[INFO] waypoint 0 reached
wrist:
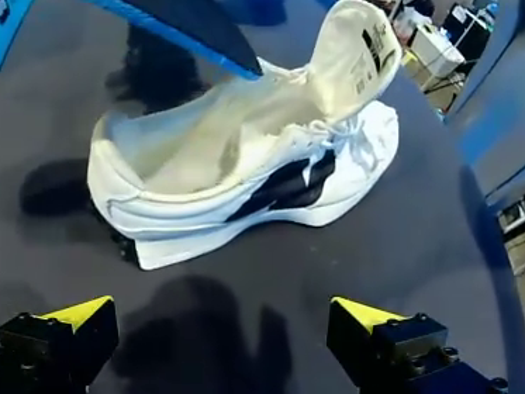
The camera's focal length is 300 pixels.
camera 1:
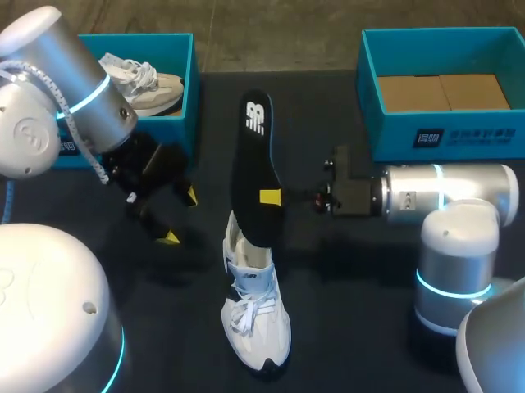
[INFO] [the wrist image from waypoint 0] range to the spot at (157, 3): 0.085 m.
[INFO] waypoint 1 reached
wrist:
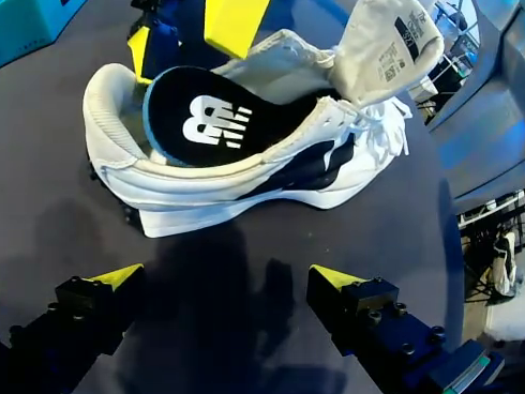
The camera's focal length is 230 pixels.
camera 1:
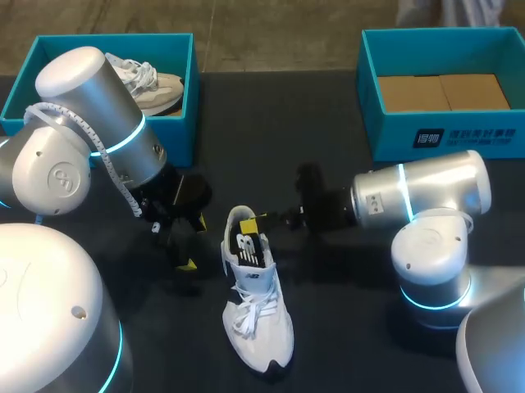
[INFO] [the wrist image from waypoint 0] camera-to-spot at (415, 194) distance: 0.312 m.
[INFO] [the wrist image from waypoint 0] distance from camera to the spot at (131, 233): 0.177 m.
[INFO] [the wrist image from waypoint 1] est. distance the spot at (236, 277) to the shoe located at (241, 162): 0.105 m.
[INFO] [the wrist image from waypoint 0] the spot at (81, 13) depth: 0.369 m.
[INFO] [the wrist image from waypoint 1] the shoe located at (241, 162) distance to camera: 0.103 m.
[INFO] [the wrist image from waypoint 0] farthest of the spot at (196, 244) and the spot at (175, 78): The spot at (175, 78).
